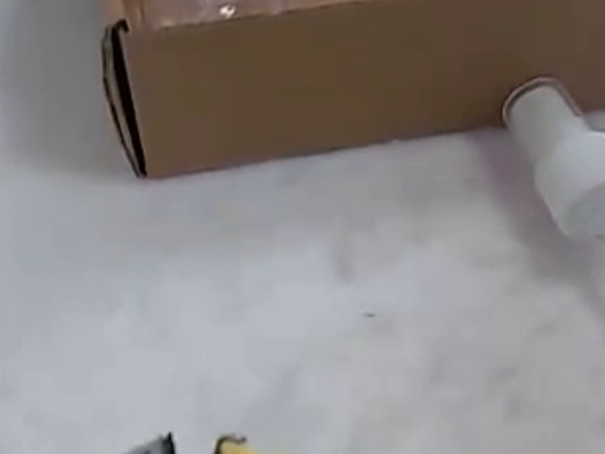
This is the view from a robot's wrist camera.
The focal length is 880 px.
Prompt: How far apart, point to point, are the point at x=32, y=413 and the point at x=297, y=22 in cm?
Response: approximately 11.5 centimeters

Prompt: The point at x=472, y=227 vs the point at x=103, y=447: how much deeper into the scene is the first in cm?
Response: approximately 4.0 centimeters

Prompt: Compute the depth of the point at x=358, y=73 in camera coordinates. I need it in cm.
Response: approximately 23.9 centimeters

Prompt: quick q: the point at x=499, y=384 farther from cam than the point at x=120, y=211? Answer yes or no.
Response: no

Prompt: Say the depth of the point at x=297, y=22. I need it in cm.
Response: approximately 22.3 centimeters

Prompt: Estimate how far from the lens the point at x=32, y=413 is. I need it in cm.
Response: approximately 20.6 centimeters

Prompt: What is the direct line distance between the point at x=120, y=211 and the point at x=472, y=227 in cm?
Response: approximately 9.6 centimeters

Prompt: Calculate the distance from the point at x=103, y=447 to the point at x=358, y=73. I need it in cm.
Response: approximately 11.6 centimeters

